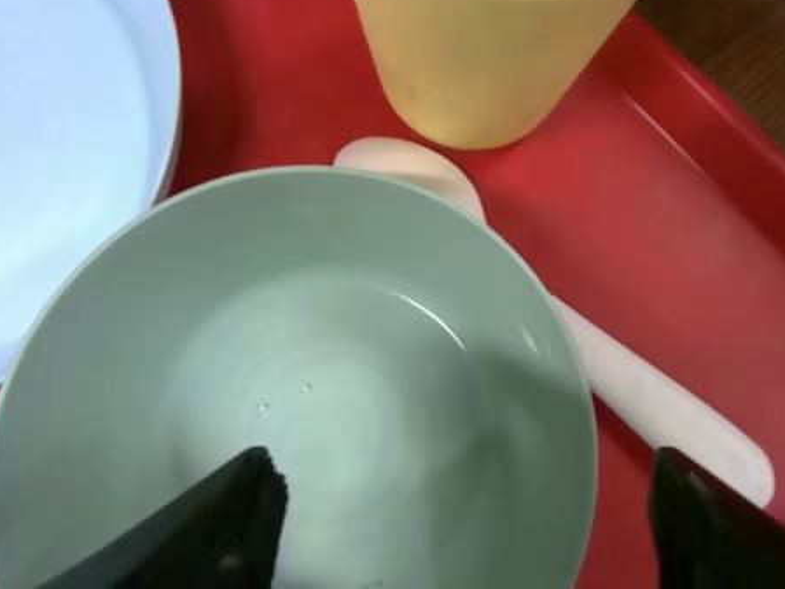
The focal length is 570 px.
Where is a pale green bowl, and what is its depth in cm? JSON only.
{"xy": [310, 362], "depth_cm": 15.8}
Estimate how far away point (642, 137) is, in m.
0.188
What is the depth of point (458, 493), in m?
0.147
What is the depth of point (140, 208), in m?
0.162
